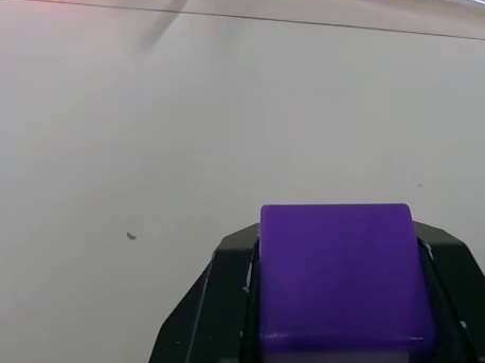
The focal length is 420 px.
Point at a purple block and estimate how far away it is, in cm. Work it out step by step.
Pixel: (337, 287)
Edges: (261, 299), (428, 295)
Apparent size = √((428 − 261)² + (299 − 295)²) = 167 px
Physical size ≈ 2.7 cm
Depth = focal length × physical size ÷ apparent size = 420 × 2.7 ÷ 167 = 6.8 cm
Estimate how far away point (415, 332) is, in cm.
6.4
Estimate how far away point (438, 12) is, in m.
0.216
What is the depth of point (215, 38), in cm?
22.2
